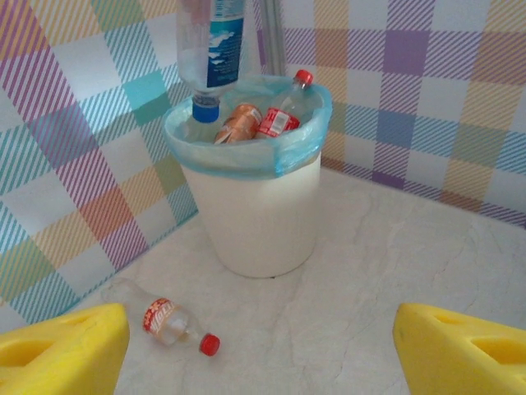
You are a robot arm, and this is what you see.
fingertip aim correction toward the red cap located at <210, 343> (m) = left 0.073 / down 0.340
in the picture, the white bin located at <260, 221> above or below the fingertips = above
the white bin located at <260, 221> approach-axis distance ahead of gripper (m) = 0.387
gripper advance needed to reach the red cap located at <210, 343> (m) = 0.275
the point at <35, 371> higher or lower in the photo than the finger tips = lower
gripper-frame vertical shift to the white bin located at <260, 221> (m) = down 0.191
